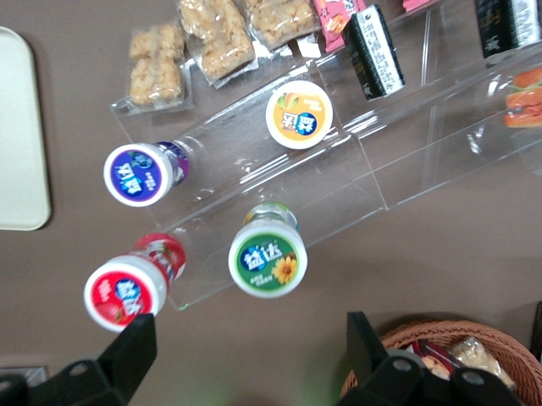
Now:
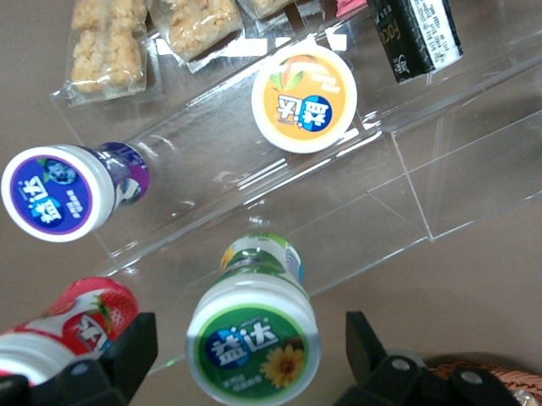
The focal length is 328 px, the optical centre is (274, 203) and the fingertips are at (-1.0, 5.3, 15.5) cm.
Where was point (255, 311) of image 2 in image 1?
[269, 236]
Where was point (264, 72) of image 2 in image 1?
[274, 97]
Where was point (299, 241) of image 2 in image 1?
[296, 209]
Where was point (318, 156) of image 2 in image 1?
[308, 151]
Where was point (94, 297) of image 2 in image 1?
[160, 243]
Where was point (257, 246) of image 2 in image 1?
[268, 210]
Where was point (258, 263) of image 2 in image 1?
[269, 216]
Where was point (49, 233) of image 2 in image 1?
[132, 200]
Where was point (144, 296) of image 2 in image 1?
[188, 248]
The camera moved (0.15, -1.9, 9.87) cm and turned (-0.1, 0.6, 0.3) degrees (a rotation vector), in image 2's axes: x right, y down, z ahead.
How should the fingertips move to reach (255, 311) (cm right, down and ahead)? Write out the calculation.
Match in image 1: (269, 236)
Lens distortion: small
Corrected for the turn = (269, 236) rotated by (0.1, -0.6, -0.3) degrees = (266, 235)
Shift in y = 235 - 311 = -76 px
Pixels from centre = 235 - 203 = 32 px
Depth = (focal length * move down - pixels from centre * move ahead) / shift = (328 * (-1.9) - 32 * 9.87) / (-76) = (-623.2 - 315.84) / (-76) = -939.04 / (-76) = 12.4 cm
Right of the camera = (x - centre x) * depth / focal length = (255 - 274) * 12.4 / 328 = -0.7 cm
Down from the camera = (y - centre y) * depth / focal length = (311 - 203) * 12.4 / 328 = 4.1 cm
Offset = (right, down, depth) - fingertips = (-0.7, 4.1, 12.4) - (-1.0, 5.3, 15.5) = (0.3, -1.2, -3.1) cm
Between the fingers? maybe
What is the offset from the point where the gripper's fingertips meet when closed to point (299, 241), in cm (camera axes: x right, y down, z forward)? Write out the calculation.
Match in image 1: (296, 209)
Lens distortion: small
Corrected for the turn = (296, 209) rotated by (0.1, -0.6, -0.3) degrees = (293, 208)
Shift in y = 208 - 241 = -33 px
Pixels from centre = 208 - 203 = 5 px
Depth = (focal length * move down - pixels from centre * move ahead) / shift = (328 * (-1.9) - 5 * 9.87) / (-33) = (-623.2 - 49.35) / (-33) = -672.55 / (-33) = 20.4 cm
Right of the camera = (x - centre x) * depth / focal length = (299 - 274) * 20.4 / 328 = 1.6 cm
Down from the camera = (y - centre y) * depth / focal length = (241 - 203) * 20.4 / 328 = 2.4 cm
Offset = (right, down, depth) - fingertips = (1.6, 2.4, 20.4) - (-1.0, 5.3, 15.5) = (2.6, -2.9, 4.9) cm
Between the fingers? no
